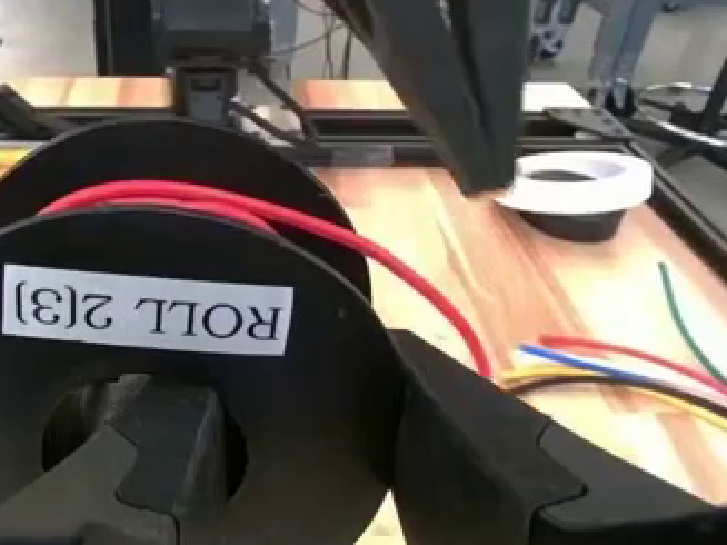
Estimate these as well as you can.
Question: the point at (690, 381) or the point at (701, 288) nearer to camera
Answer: The point at (690, 381).

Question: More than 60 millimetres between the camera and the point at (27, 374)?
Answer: Yep.

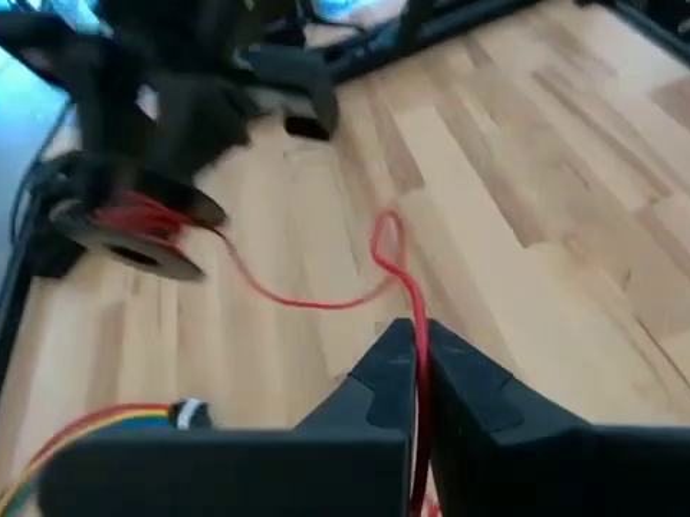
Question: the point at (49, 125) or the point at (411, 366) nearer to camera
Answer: The point at (411, 366).

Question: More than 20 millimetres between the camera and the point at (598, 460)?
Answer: Yep.

